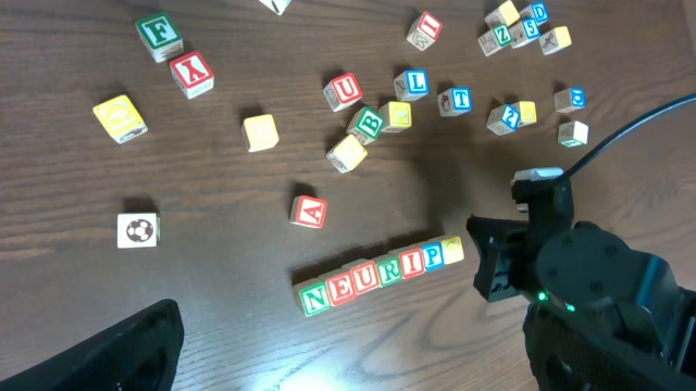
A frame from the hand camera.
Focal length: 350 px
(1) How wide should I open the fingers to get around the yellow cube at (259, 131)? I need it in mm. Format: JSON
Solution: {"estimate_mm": 33}
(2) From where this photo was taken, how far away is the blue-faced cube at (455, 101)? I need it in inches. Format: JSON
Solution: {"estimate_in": 18.1}
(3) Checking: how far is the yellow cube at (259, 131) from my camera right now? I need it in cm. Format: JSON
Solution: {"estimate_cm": 36.2}
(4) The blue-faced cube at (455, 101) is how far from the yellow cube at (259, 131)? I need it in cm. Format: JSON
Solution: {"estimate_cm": 25.6}
